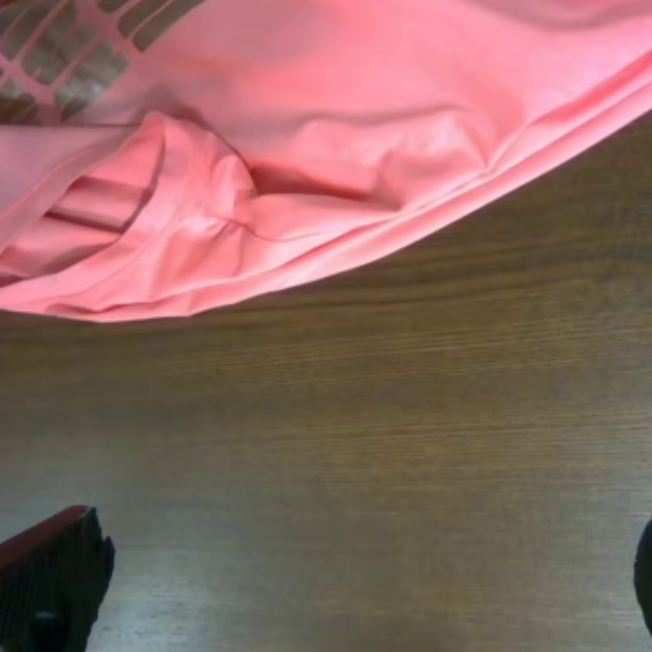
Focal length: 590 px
<question>How distant is the pink cloth at (84, 160) from the gripper fingertips? Measure in inches. Round it. Reply in plain English.</question>
<answer>Right now, the pink cloth at (84, 160) is 11 in from the gripper tips.</answer>
